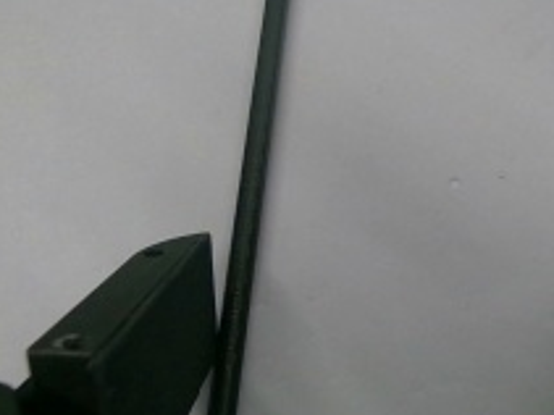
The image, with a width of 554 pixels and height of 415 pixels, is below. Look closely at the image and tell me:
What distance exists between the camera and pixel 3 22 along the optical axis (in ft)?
0.49

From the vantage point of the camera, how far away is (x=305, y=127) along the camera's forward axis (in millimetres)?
127

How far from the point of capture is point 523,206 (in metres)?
0.11

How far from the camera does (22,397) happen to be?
6.6cm

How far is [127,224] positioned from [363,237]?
0.05 meters

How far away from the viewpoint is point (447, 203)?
11.4 cm

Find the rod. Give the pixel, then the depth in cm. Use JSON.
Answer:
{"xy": [258, 145], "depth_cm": 12.5}

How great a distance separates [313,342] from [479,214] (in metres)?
0.04

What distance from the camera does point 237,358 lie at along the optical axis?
0.356 ft

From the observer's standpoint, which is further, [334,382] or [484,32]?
[484,32]

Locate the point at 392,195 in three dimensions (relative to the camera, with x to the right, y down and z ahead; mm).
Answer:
(24, -2, 117)

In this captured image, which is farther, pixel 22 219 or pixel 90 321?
pixel 22 219

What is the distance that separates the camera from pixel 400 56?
13.1 centimetres

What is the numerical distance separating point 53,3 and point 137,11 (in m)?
0.02

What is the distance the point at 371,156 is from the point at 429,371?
0.152 ft

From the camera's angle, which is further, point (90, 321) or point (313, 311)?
point (313, 311)

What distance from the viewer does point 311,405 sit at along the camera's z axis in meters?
0.10

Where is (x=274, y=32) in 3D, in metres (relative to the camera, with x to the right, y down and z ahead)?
(0.000, -0.041, 0.138)
